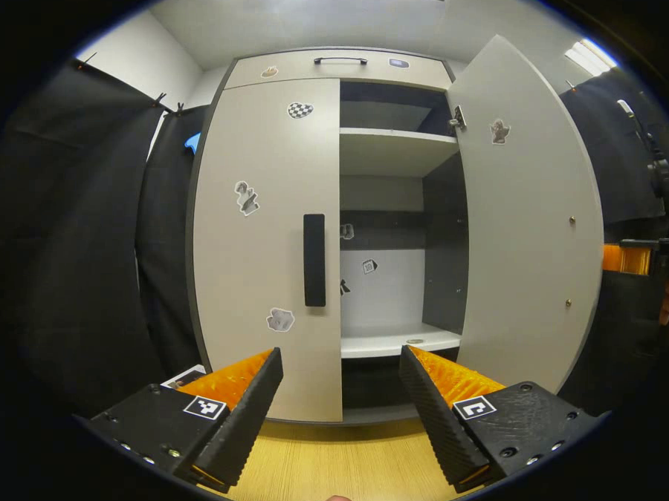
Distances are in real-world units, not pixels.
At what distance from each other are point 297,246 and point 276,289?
0.082 metres

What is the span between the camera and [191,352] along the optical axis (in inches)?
29.00

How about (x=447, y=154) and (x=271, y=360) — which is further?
(x=447, y=154)

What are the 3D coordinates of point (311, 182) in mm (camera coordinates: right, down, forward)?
(-35, -116, 341)

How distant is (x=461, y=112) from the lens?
1.045 feet

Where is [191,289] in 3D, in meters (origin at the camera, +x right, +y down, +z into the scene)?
(-0.241, 0.075, 0.344)

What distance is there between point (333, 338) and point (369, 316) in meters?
0.315

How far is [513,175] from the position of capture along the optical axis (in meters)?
0.237

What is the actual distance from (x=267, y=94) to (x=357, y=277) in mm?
543

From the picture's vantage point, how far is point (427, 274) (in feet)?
2.008

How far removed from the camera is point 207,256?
1.131 ft

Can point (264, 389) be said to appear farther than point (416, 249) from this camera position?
No

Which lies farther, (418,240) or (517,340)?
(418,240)

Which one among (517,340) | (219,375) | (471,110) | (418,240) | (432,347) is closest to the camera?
(219,375)

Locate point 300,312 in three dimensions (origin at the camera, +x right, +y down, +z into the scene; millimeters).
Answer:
(-52, 106, 347)

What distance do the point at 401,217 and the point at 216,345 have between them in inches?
22.20

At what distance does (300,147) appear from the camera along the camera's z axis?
0.341 meters

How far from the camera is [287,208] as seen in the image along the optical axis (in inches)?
13.50

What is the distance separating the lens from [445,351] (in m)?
0.397

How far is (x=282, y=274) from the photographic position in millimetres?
346

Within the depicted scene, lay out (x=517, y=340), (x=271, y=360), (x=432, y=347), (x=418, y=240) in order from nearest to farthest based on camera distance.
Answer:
(x=271, y=360)
(x=517, y=340)
(x=432, y=347)
(x=418, y=240)

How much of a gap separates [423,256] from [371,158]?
33.7cm

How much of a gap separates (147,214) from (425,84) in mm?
1026
